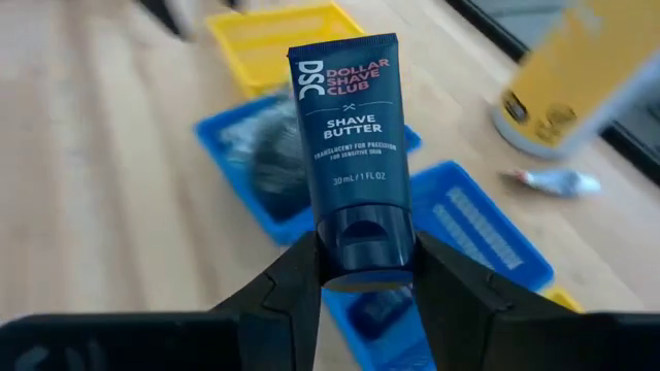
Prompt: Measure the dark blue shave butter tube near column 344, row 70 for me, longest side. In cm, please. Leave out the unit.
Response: 7.4

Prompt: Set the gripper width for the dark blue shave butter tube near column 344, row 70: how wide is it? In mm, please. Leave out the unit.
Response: 29

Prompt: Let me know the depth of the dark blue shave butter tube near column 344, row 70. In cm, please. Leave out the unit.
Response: 9.7

